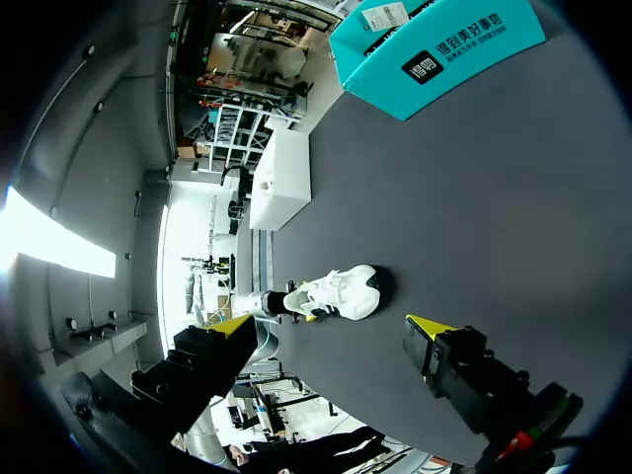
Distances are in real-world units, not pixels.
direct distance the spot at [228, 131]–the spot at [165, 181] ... 2.33 meters
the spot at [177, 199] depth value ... 4.03 meters
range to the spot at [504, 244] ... 0.20 meters
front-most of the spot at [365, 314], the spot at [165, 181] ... the spot at [365, 314]
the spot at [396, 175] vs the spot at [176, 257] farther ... the spot at [176, 257]
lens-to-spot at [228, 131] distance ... 3.16 meters
